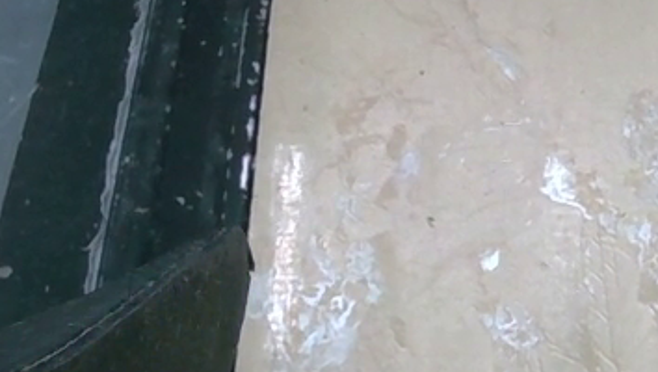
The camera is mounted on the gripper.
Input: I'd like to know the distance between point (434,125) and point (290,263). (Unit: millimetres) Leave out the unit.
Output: 91
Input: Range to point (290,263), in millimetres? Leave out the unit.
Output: 364
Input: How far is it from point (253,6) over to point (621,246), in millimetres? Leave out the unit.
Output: 223
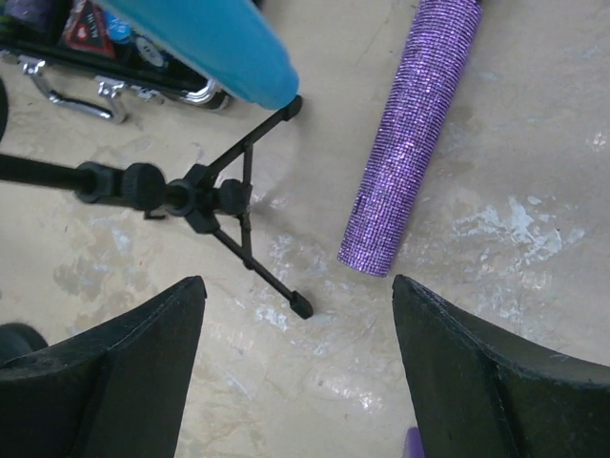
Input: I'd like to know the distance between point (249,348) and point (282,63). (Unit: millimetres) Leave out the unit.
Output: 231
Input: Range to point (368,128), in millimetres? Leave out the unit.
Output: 308
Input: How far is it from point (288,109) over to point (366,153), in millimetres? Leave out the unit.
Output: 66
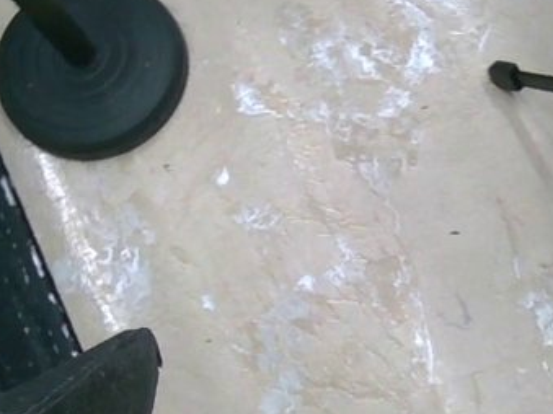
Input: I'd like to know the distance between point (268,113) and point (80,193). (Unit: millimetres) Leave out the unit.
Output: 114
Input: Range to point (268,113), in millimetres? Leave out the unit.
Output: 411
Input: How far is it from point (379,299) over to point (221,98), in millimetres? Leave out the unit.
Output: 147
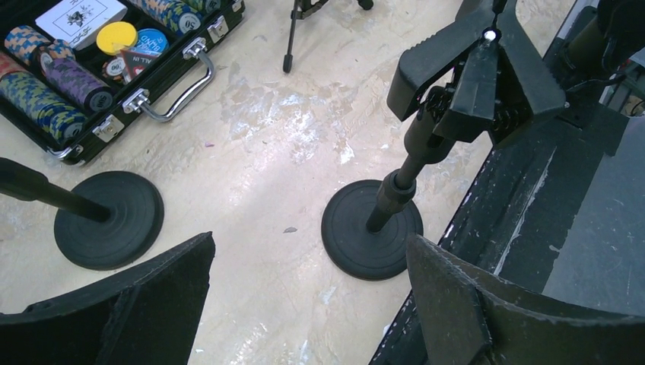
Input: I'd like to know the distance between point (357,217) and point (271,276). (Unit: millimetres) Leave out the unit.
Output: 110
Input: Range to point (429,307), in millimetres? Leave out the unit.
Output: 114
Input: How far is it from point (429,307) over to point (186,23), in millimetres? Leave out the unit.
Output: 445
